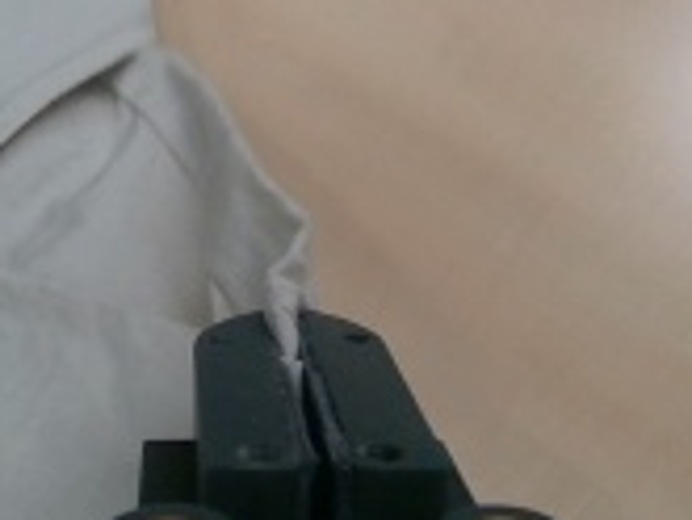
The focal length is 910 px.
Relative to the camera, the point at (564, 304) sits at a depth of 18.2 centimeters.
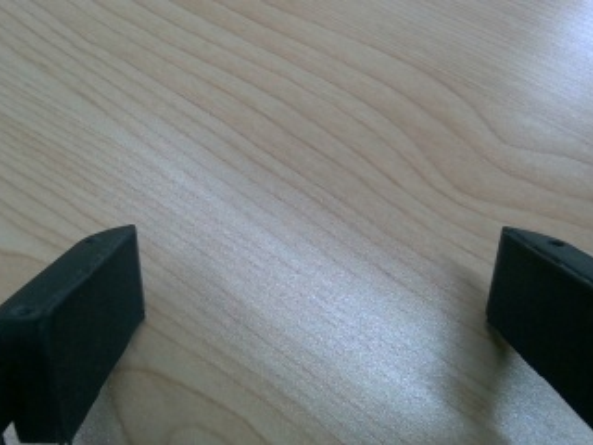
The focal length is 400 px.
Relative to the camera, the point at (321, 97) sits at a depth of 13.4 centimeters.
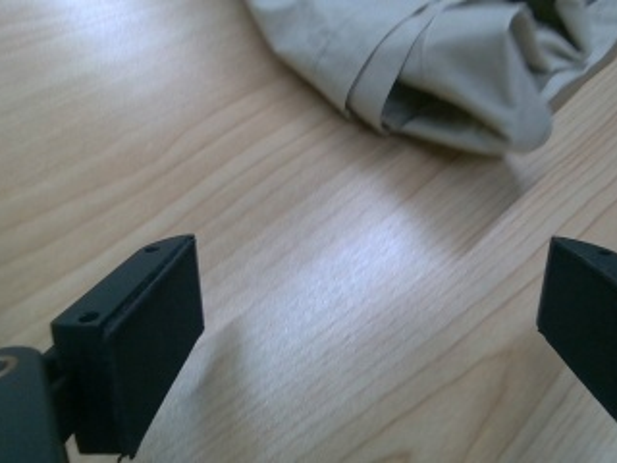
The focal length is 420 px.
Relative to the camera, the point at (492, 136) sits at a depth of 12.9 centimeters.
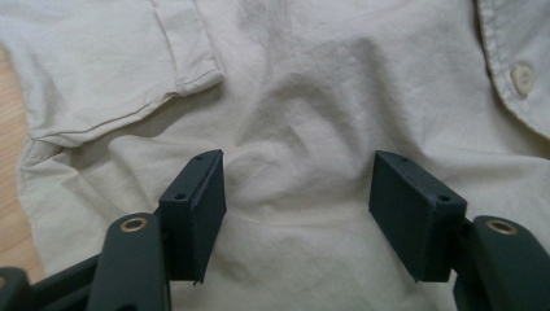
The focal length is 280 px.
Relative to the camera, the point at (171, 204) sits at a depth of 6.8 centimeters.
